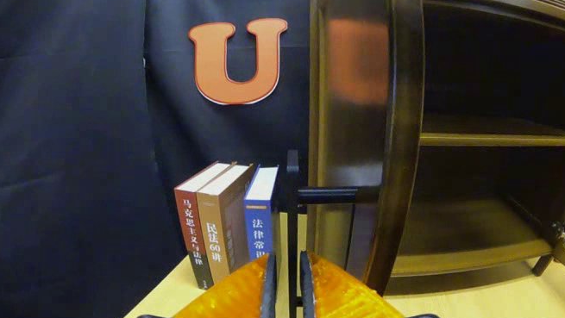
Question: Is the distance from the camera to the spot at pixel (219, 65) smaller than the distance from the camera to the books at (225, 226)? Reply YES or NO.
Answer: NO

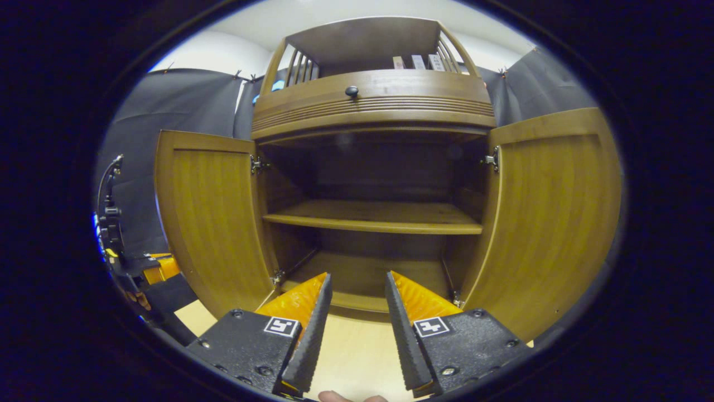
Question: Is the distance from the camera to the spot at pixel (347, 148) smaller than the distance from the camera to the brown wooden shoe cabinet at (371, 106)? Reply YES or NO.
Answer: NO

